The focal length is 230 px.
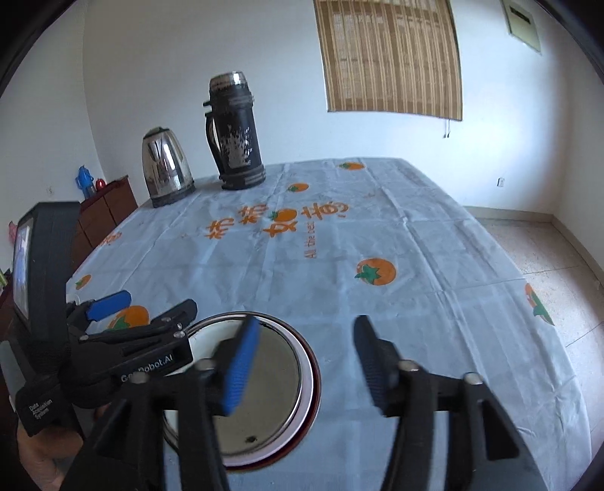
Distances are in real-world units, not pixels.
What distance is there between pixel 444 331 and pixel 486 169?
233.7 cm

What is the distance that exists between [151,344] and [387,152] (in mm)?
1992

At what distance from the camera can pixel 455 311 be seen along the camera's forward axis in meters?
0.226

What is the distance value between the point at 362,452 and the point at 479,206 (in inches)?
100.54

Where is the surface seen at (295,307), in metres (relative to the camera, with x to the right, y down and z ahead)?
(-0.011, 0.054, 0.264)

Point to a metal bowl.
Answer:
(272, 382)

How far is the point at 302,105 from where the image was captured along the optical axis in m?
1.505

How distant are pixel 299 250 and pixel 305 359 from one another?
22.3 cm

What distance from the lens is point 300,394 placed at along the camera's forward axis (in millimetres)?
121

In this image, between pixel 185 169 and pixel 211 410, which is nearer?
pixel 211 410

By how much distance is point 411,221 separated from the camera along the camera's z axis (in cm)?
38.6

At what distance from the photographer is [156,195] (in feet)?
1.996

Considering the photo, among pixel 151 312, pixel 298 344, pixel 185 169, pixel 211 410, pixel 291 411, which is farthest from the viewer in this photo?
pixel 185 169

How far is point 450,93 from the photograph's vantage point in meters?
1.263

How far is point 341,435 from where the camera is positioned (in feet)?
0.482

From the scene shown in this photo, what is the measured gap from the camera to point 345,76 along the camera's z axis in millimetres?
1354

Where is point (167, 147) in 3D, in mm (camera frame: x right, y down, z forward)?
(-413, -338, 550)

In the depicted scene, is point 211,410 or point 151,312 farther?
point 151,312
